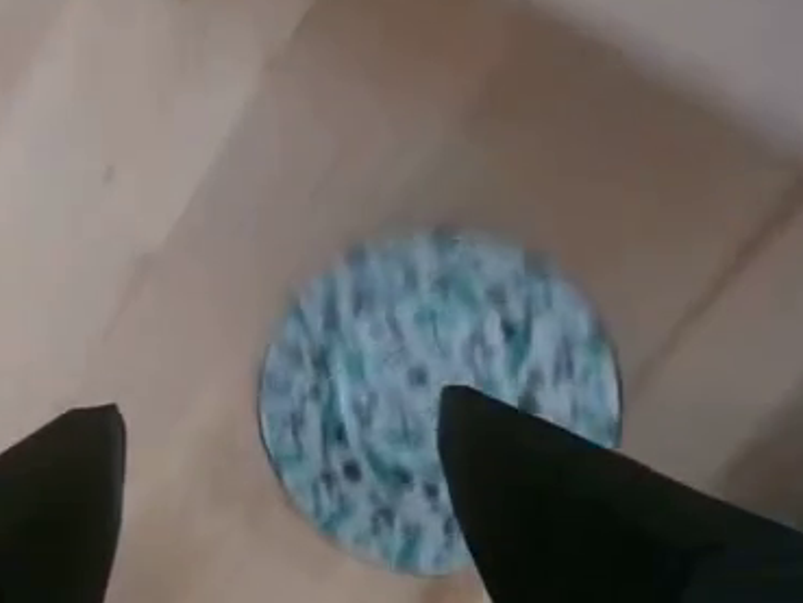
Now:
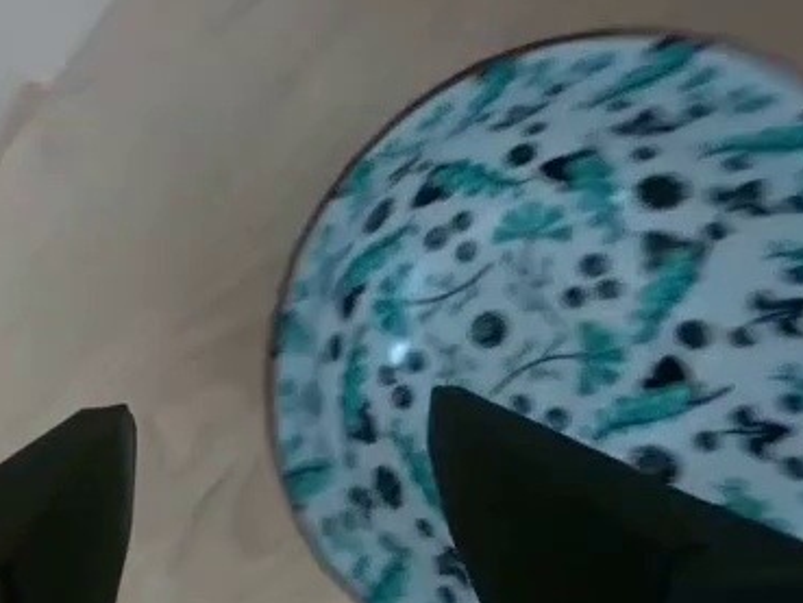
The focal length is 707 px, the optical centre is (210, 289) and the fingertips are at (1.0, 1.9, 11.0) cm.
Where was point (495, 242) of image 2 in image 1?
[415, 322]
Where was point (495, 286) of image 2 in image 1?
[418, 350]
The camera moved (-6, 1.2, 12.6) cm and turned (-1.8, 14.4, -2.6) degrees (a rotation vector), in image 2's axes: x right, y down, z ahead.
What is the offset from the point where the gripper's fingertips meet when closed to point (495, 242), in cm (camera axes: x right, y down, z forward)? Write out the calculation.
Match in image 1: (415, 322)
Lens distortion: small
Without the rotation = (415, 322) rotated by (1.8, -14.4, 2.6) degrees = (231, 304)
Parallax in x = 231 - 495 = -264 px
Pixels from centre = 231 - 210 = 21 px
Depth = (focal length * move right - pixels from centre * move ahead) / parallax = (707 * (-6) - 21 * 12.6) / (-264) = (-4242 - 264.6) / (-264) = -4506.6 / (-264) = 17.1 cm
Right of the camera = (x - centre x) * depth / focal length = (495 - 210) * 17.1 / 707 = 6.9 cm
Down from the camera = (y - centre y) * depth / focal length = (242 - 289) * 17.1 / 707 = -1.1 cm
Offset = (right, down, depth) - fingertips = (6.9, -1.1, 17.1) - (1.0, 1.9, 11.0) = (5.9, -3.0, 6.1) cm
Would closing now pinch that exact spot? no
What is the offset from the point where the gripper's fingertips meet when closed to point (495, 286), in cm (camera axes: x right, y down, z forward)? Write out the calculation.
Match in image 1: (418, 350)
Lens distortion: small
Without the rotation = (418, 350) rotated by (1.8, -14.4, 2.6) degrees = (232, 331)
Parallax in x = 232 - 495 = -263 px
Pixels from centre = 232 - 210 = 22 px
Depth = (focal length * move right - pixels from centre * move ahead) / parallax = (707 * (-6) - 22 * 12.6) / (-263) = (-4242 - 277.2) / (-263) = -4519.2 / (-263) = 17.2 cm
Right of the camera = (x - centre x) * depth / focal length = (495 - 210) * 17.2 / 707 = 6.9 cm
Down from the camera = (y - centre y) * depth / focal length = (286 - 289) * 17.2 / 707 = -0.1 cm
Offset = (right, down, depth) - fingertips = (6.9, -0.1, 17.2) - (1.0, 1.9, 11.0) = (5.9, -2.0, 6.2) cm
Would closing now pinch that exact spot? no
